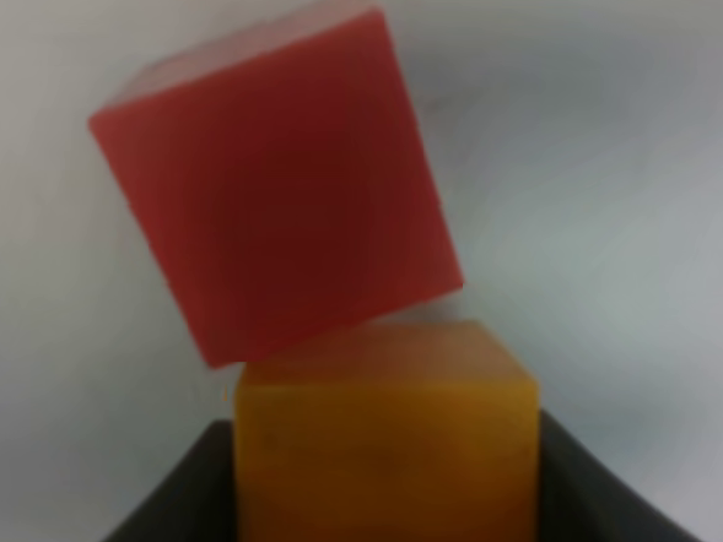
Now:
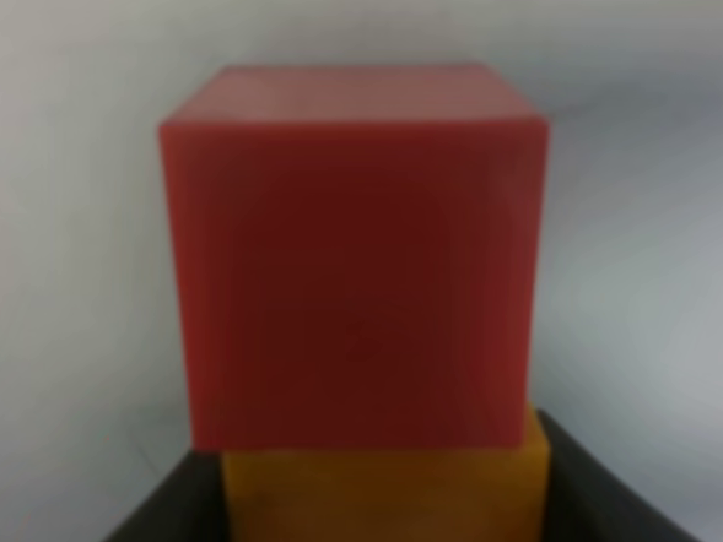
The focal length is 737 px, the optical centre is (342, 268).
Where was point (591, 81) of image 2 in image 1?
[472, 73]
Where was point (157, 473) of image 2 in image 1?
[107, 410]
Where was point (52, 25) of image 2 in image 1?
[10, 16]
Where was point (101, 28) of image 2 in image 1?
[53, 20]
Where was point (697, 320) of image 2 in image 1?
[568, 276]
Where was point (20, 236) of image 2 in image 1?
out of view
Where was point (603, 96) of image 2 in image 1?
[483, 86]
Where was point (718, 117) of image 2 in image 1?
[579, 104]
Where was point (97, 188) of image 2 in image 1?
[50, 158]
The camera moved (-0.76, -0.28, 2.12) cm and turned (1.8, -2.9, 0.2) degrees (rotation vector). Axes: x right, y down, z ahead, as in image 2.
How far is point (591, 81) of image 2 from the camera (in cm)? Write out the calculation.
Same point in image 1: (472, 73)
Lens distortion: small
With the camera's turn undone = (472, 73) rotated by (-1.8, 2.9, -0.2) degrees = (509, 95)
Parallax in x = 509 − 591 = -82 px
Pixels from centre = 509 − 342 = 167 px
Depth = (focal length × move right − pixels from centre × move ahead) ÷ parallax = (737 × (-0.76) − 167 × 2.12) ÷ (-82) = (-560.12 − 354.04) ÷ (-82) = -914.16 ÷ (-82) = 11.1 cm
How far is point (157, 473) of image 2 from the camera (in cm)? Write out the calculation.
Same point in image 1: (107, 410)
Lens distortion: small
With the camera's turn undone = (107, 410) rotated by (-1.8, 2.9, -0.2) degrees = (147, 433)
Parallax in y = 433 − 473 = -40 px
Pixels from centre = 433 − 268 = 165 px
Depth = (focal length × move down − pixels from centre × move ahead) ÷ parallax = (737 × (-0.28) − 165 × 2.12) ÷ (-40) = (-206.36 − 349.8) ÷ (-40) = -556.16 ÷ (-40) = 13.9 cm
